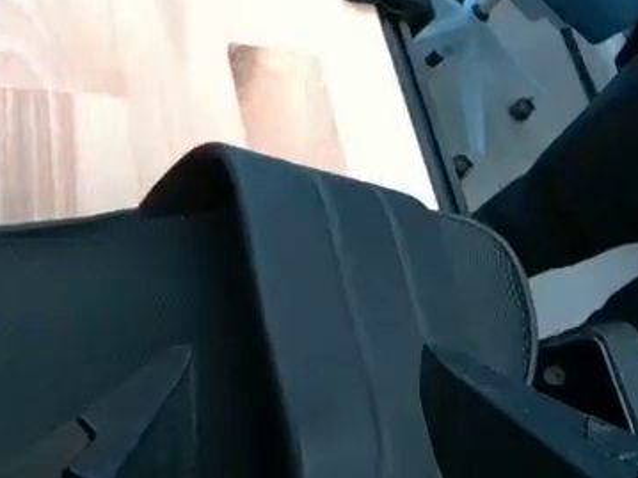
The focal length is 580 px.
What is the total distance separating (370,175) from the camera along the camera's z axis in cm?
24.7

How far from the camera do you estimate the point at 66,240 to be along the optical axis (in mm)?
148

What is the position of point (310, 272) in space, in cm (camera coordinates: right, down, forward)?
(-0.3, 0.8, 14.0)

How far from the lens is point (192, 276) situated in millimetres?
150

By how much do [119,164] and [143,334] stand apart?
0.07 metres

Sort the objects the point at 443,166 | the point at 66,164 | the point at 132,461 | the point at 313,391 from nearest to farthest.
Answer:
the point at 132,461
the point at 313,391
the point at 66,164
the point at 443,166

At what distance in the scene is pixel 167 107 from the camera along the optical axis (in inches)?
8.29

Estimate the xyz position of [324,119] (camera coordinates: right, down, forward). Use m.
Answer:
(0.001, -0.050, 0.246)

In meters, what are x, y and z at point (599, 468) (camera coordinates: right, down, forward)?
(0.030, 0.024, 0.063)

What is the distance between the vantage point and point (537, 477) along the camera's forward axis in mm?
71

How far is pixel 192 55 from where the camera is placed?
0.738ft

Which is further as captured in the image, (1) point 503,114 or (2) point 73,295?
(1) point 503,114

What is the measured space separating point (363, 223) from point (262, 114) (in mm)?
91

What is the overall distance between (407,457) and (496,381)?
0.206 ft

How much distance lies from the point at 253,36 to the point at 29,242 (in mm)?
140

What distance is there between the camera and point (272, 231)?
13.5cm

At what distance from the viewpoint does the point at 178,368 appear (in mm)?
88

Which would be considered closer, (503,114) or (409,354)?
(409,354)

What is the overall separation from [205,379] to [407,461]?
2.12 inches

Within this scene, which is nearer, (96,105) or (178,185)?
(178,185)

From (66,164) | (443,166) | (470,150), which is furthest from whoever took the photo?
(470,150)

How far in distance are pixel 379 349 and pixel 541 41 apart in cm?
198.7

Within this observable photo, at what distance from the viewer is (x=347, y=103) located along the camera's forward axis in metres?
0.26
